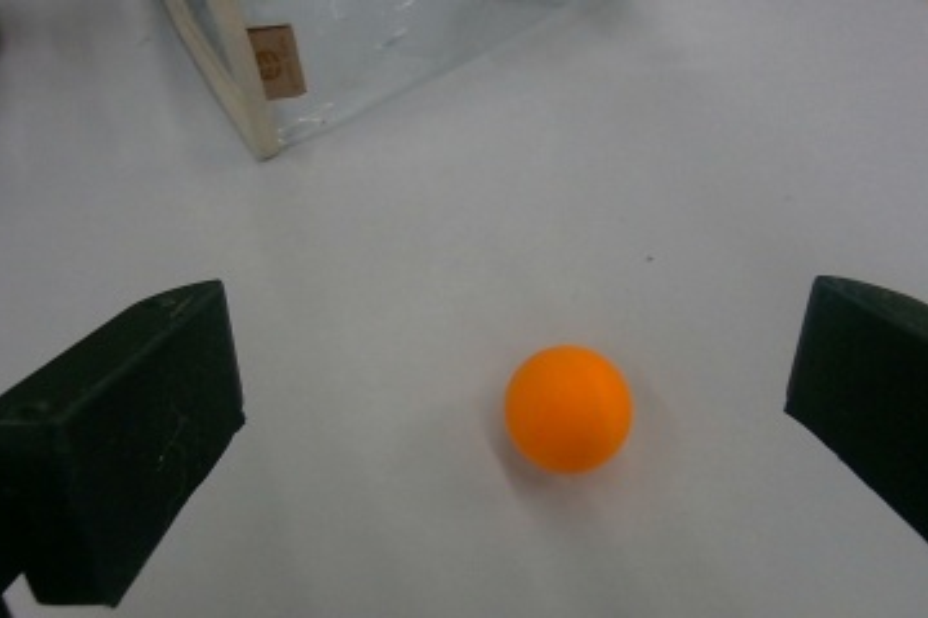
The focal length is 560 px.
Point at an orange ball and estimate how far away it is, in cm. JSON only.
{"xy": [568, 400], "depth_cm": 16.3}
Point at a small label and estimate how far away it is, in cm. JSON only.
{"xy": [271, 37], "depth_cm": 22.1}
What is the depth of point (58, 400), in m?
0.056
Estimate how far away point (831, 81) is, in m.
0.265
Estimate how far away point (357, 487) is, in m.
0.190
